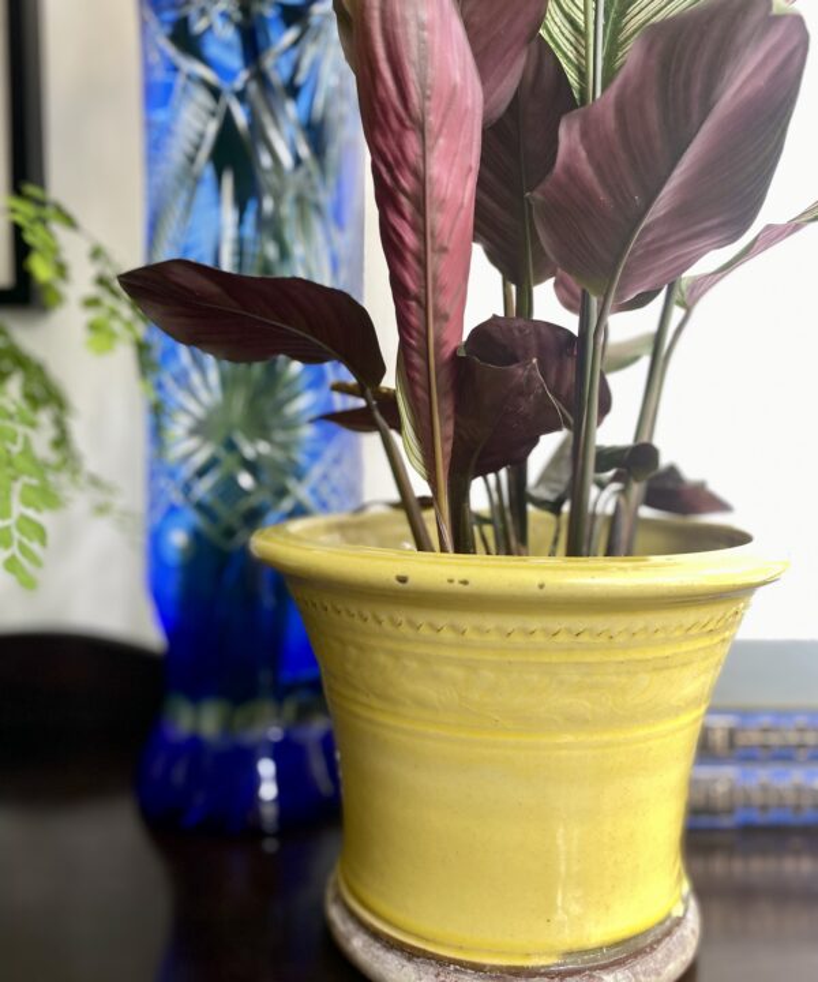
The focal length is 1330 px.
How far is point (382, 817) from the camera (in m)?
0.532
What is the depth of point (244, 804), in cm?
67.6
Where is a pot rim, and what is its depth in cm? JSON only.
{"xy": [517, 573], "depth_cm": 46.4}
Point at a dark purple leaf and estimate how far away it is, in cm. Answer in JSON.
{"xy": [258, 317], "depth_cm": 50.2}
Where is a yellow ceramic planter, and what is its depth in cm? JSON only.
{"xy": [516, 739], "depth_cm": 49.7}
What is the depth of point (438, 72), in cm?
43.6
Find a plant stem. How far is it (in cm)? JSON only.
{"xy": [642, 431], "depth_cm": 57.1}
